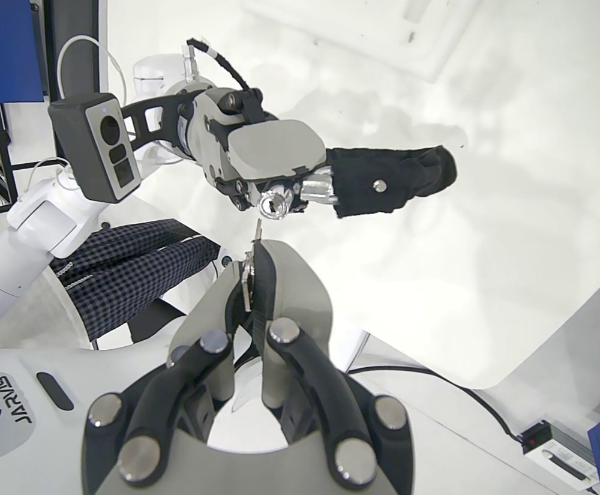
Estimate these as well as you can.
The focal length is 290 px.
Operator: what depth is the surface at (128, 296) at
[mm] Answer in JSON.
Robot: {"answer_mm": 953}
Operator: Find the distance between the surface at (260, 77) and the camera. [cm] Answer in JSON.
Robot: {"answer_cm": 49.3}
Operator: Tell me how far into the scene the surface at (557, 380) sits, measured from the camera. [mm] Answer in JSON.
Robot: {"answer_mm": 1059}
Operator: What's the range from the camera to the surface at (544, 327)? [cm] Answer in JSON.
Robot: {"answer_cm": 43.0}
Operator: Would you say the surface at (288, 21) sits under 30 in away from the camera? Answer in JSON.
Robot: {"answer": true}
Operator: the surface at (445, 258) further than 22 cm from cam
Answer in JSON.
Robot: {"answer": true}
